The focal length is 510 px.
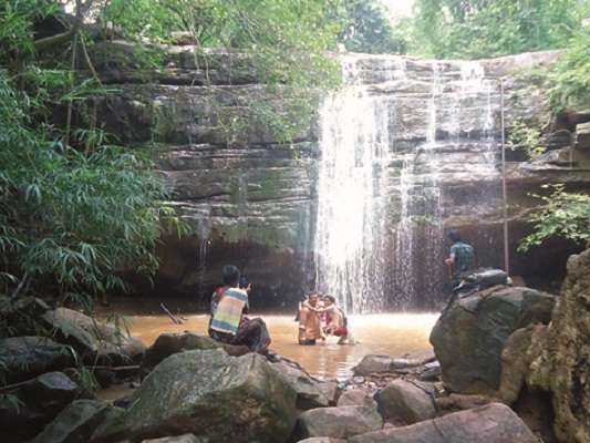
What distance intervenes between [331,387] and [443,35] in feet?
59.8

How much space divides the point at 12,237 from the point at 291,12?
5.44 m

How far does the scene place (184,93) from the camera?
508 inches

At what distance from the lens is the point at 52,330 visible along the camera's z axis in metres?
5.69

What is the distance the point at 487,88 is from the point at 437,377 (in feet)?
31.4

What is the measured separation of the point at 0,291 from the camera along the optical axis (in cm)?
502

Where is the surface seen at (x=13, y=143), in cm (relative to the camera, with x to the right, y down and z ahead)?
(-209, -58, 392)

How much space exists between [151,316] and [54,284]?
6430 mm

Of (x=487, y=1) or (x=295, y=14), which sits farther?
(x=487, y=1)

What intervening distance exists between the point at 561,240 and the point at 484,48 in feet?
27.3

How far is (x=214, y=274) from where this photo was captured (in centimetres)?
1374

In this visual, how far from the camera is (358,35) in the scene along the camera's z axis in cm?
2301

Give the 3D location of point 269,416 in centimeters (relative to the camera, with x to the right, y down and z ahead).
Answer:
(-18, 138, 365)

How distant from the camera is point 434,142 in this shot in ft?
41.7

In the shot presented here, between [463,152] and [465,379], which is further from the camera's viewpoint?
[463,152]

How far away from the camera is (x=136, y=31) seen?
8.85 meters

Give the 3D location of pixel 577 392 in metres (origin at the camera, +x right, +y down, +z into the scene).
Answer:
(1.90, 1.15, 3.39)

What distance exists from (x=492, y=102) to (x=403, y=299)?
18.2ft

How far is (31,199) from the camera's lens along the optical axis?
413 cm

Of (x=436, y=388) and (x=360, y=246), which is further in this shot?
(x=360, y=246)

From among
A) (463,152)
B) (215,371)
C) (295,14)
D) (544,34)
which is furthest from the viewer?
(544,34)

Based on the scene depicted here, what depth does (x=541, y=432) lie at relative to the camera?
150 inches

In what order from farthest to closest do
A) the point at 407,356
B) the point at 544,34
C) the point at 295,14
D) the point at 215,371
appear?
the point at 544,34 → the point at 295,14 → the point at 407,356 → the point at 215,371
